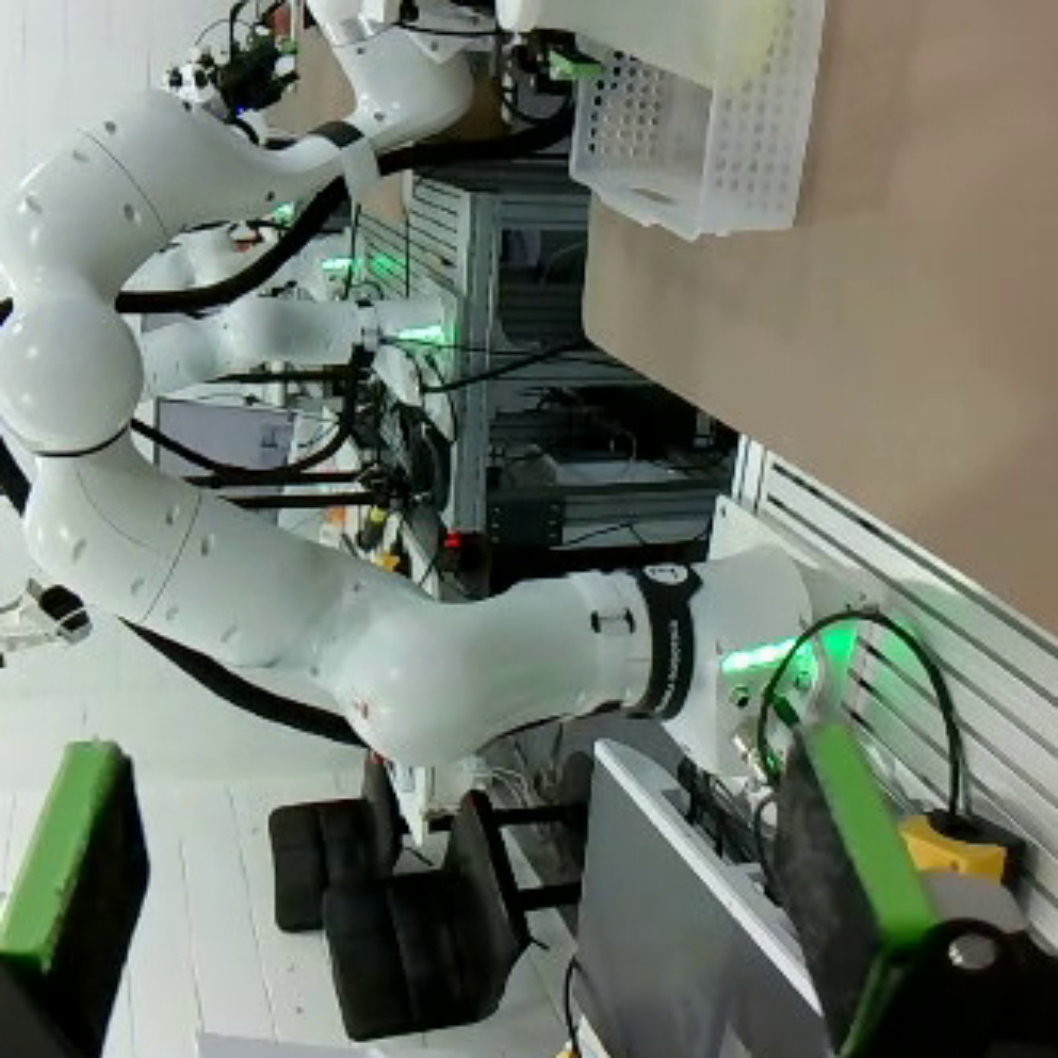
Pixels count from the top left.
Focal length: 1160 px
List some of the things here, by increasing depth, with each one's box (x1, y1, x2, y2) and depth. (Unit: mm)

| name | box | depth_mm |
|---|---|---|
| black office chair | [323, 793, 582, 1042] | 2599 |
| black office chair | [268, 758, 406, 933] | 3239 |

